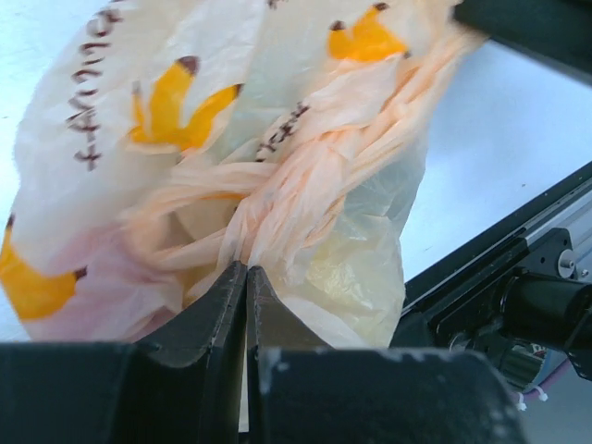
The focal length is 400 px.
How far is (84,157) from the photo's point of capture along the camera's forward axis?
0.15 meters

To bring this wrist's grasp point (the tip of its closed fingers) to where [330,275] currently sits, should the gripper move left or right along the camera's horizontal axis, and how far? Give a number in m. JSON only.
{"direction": "right", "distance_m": 0.033}

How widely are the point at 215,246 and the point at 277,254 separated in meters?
0.02

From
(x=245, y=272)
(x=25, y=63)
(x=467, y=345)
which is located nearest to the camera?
(x=245, y=272)

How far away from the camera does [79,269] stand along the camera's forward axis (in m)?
0.15

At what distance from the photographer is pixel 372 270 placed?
0.19 metres

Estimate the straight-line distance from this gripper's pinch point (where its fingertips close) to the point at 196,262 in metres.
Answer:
0.02

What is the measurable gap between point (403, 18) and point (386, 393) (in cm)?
18.4

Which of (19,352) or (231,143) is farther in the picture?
(231,143)

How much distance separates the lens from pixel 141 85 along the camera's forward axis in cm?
15.1

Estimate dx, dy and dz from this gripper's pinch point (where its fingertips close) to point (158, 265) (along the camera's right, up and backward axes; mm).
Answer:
(-34, 2, -1)

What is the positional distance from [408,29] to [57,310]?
190 millimetres

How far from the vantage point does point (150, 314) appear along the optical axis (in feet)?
0.50

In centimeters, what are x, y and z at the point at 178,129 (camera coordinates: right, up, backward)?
(-4.7, 3.7, -15.6)

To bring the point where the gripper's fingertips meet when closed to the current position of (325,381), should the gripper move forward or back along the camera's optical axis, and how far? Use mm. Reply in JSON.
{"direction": "back", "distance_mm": 116}

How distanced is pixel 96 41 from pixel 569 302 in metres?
0.37

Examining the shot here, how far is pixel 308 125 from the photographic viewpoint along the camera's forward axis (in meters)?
0.16

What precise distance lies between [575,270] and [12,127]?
51.8 centimetres

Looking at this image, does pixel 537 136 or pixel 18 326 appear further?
pixel 537 136

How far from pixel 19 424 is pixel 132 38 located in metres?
0.16

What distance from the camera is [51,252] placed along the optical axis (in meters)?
0.15

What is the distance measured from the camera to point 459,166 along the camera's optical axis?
353 mm

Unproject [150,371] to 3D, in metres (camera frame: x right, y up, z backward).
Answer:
(-0.015, -0.015, -0.039)

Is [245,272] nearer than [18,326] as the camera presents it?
Yes

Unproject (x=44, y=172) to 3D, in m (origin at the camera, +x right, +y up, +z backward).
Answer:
(-0.098, 0.019, -0.148)

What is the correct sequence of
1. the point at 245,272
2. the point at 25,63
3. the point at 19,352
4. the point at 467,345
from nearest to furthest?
the point at 19,352
the point at 245,272
the point at 25,63
the point at 467,345

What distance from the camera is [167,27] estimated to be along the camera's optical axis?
15.2cm
